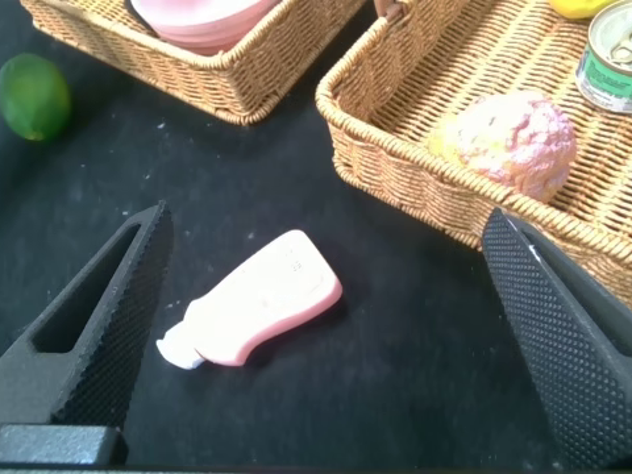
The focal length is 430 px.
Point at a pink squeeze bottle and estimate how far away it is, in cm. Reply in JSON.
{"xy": [253, 316], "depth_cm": 25.2}
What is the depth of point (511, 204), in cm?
20.3
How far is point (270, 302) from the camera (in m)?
0.253
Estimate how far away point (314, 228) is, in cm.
29.9
